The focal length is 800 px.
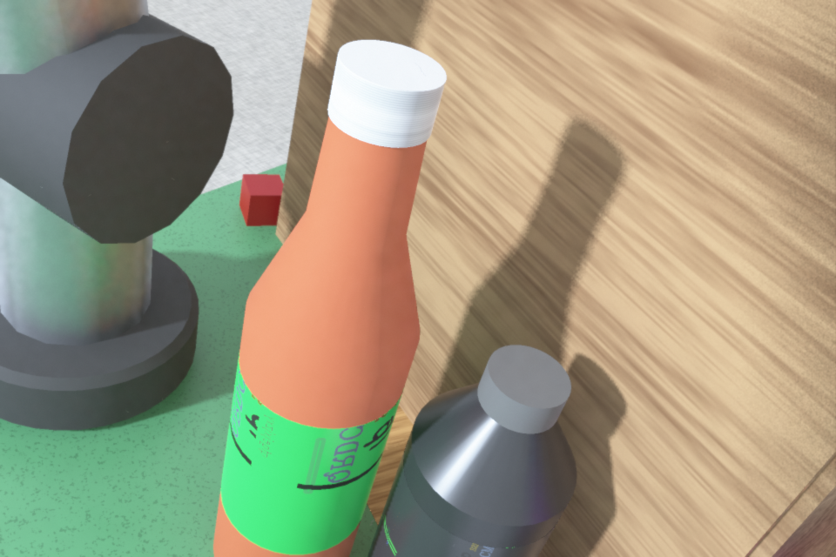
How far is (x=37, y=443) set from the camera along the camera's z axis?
0.366 m

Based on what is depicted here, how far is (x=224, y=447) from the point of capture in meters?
0.388

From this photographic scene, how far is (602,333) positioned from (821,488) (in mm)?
90

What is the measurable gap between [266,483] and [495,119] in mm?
169

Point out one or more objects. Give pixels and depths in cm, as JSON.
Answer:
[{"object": "bottle", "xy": [484, 466], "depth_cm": 27.5}]

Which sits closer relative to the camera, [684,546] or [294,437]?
[294,437]

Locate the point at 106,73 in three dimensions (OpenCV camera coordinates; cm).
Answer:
(-10.7, -7.1, 27.4)

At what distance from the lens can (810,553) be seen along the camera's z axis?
12.46 inches

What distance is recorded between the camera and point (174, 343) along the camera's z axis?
38.7 cm

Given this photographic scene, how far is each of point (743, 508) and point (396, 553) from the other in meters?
0.129

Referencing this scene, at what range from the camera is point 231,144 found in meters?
1.920

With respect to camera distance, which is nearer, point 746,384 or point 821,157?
point 821,157

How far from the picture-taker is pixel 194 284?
0.474 meters

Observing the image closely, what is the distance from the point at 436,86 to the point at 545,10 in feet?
0.342

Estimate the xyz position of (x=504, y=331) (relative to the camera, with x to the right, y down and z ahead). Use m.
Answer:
(0.038, 0.023, 0.349)

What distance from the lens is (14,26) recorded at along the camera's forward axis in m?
0.267

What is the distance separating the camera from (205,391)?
0.413 metres

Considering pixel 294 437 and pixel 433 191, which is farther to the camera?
pixel 433 191
